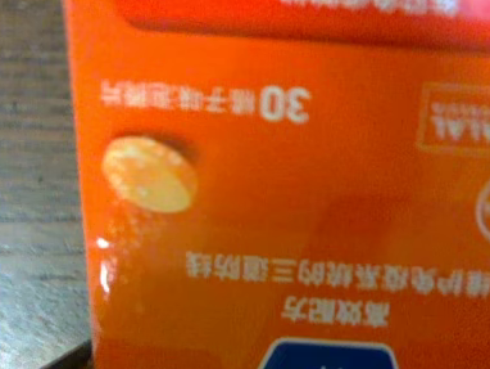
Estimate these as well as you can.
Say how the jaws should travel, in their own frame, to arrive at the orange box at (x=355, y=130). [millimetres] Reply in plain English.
To get to the orange box: 9 mm right, 59 mm up and 24 mm back.
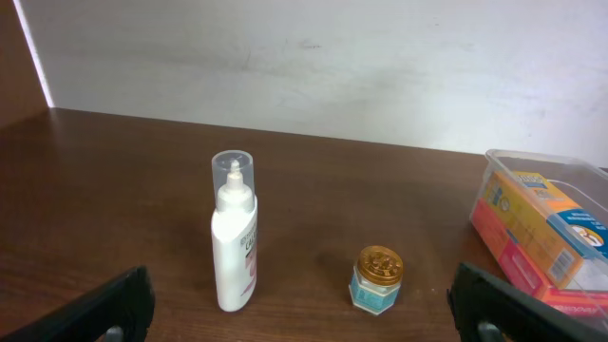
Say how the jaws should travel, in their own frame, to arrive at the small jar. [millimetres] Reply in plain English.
To get to the small jar: 61 mm right, 133 mm down and 125 mm forward.
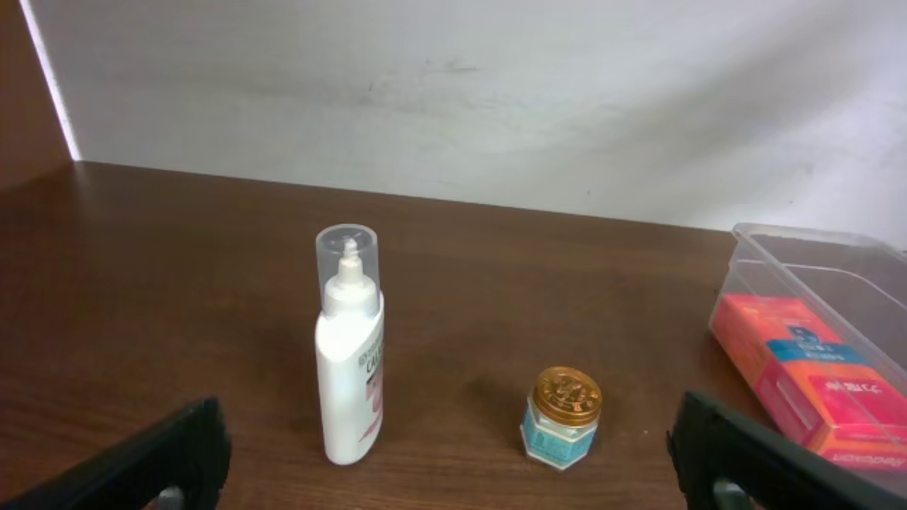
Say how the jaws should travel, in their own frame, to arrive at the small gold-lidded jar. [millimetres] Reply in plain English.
To get to the small gold-lidded jar: 60 mm right, 131 mm down and 123 mm forward.
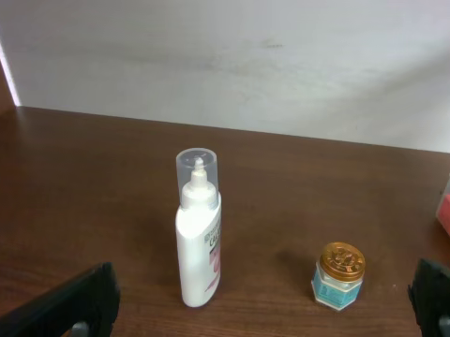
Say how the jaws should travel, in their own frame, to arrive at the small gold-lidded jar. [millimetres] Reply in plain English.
To get to the small gold-lidded jar: 60 mm right, 131 mm down and 123 mm forward.
